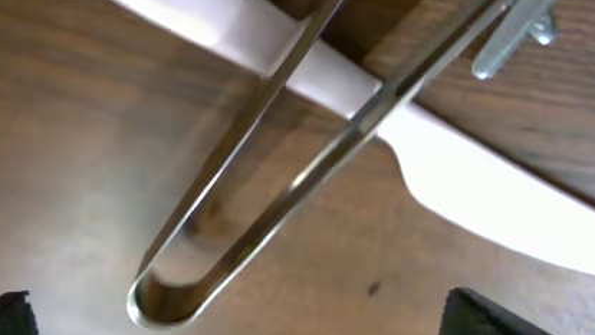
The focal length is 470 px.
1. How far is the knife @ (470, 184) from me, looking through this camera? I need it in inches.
5.3in
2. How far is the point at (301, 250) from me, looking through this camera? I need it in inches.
6.1in
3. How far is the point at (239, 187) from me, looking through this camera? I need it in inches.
5.8in
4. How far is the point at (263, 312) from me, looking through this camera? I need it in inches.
6.7in
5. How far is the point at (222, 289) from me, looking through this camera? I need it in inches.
6.6in
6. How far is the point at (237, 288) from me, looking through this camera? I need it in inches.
6.6in
